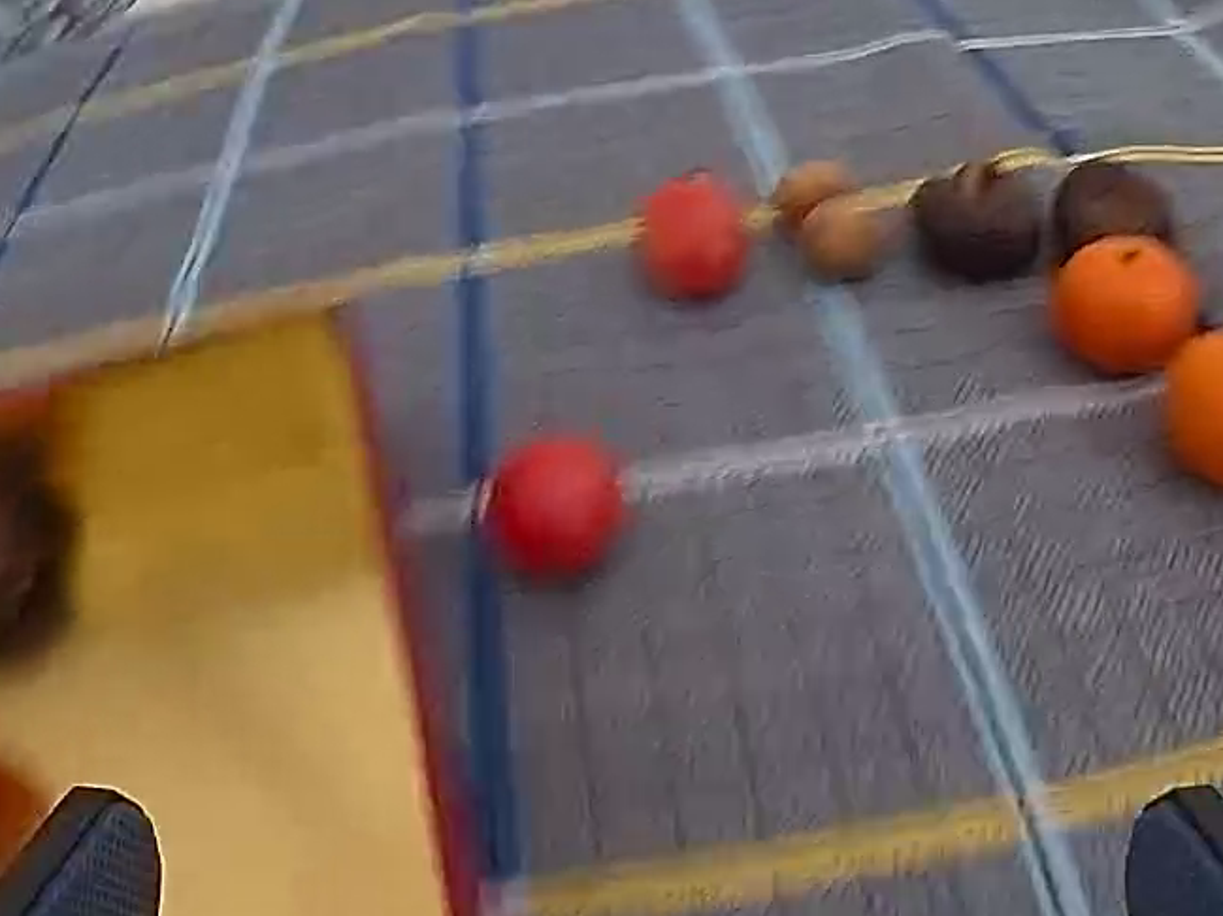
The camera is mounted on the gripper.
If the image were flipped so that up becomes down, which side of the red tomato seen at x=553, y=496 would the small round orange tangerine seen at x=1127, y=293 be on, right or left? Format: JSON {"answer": "right"}
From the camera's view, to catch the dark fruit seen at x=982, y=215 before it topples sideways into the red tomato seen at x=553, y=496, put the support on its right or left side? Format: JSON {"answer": "left"}
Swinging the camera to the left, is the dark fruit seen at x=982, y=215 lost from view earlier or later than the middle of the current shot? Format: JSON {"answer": "earlier"}
